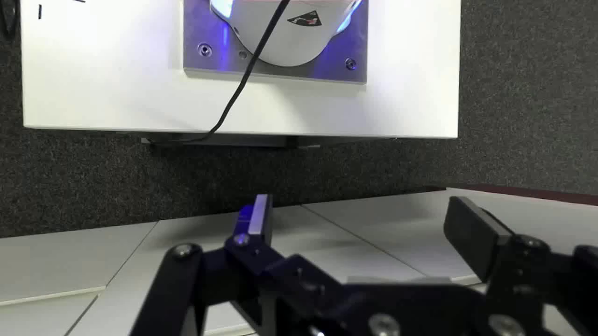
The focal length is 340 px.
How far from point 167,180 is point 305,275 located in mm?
1321

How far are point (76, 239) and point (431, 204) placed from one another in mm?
1108

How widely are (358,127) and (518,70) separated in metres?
1.77

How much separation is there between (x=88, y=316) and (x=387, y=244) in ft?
1.75

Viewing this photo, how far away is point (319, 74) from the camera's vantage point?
50.4 cm

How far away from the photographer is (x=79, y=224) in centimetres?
124.1

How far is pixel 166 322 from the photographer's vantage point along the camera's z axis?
0.259 feet

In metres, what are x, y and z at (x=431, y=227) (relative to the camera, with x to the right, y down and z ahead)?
(0.328, 0.144, 0.856)

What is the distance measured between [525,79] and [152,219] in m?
1.99

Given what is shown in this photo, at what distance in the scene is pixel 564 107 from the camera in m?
1.95

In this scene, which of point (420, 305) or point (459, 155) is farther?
point (459, 155)

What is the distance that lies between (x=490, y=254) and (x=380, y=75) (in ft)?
1.51

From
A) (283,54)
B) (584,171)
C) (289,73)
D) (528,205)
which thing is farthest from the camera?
(584,171)

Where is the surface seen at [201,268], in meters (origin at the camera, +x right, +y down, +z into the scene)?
(-0.031, 0.031, 0.106)

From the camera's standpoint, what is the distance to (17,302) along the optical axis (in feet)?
1.68

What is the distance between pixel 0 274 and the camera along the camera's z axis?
65.6 cm

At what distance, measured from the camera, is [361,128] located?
0.54m

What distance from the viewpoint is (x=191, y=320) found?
0.284 feet

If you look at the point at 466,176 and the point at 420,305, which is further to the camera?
the point at 466,176

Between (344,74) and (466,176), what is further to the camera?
(466,176)

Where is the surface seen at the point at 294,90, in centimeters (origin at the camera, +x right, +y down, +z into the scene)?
(-1.0, -11.5, 49.7)

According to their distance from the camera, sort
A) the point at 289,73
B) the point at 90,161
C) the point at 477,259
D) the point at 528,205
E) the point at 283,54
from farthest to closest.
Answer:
1. the point at 90,161
2. the point at 528,205
3. the point at 289,73
4. the point at 283,54
5. the point at 477,259

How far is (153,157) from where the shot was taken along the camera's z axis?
4.242 ft
